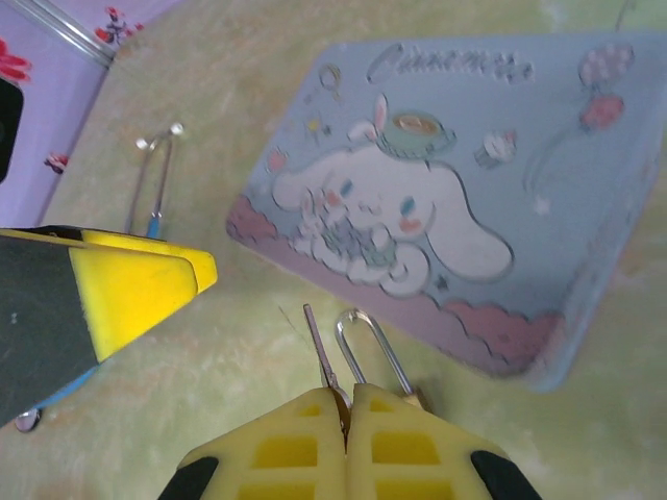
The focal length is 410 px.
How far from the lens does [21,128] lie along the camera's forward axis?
2.228 feet

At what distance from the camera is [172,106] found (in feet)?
1.68

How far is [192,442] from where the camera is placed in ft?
0.94

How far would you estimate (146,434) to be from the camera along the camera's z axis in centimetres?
31.5

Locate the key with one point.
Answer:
(320, 349)

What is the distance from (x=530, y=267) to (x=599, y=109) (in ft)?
0.19

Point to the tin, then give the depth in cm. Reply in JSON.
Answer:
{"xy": [448, 199], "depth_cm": 15.5}

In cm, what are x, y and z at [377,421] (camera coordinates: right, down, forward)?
(0.8, 3.1, 7.4)

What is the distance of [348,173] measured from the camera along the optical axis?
0.19 metres

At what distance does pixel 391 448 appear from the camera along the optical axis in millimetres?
72

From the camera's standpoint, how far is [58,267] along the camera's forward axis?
4.57 inches

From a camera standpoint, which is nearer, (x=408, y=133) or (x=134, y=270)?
(x=134, y=270)

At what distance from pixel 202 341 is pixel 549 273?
0.871 feet

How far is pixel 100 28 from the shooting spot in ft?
2.39

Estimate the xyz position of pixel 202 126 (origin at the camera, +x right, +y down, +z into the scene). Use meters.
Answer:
(-0.147, -0.137, 0.445)

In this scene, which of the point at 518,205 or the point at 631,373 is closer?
the point at 518,205

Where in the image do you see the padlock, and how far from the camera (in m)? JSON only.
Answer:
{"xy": [375, 355], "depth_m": 0.231}

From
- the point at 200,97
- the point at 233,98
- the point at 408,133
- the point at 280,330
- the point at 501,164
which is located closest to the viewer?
the point at 501,164

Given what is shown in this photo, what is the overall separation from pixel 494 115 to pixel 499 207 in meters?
0.04

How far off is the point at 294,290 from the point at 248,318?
45mm
